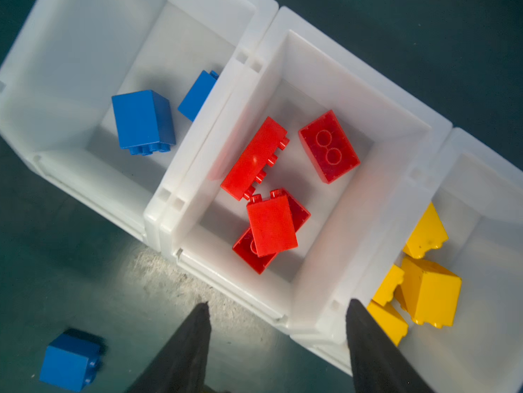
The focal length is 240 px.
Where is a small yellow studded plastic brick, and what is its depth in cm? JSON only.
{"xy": [385, 297], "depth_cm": 19.1}
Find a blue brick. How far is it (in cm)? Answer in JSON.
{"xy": [143, 117], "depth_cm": 18.1}
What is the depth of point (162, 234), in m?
0.149
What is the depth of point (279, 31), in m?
0.136
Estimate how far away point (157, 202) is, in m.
0.142
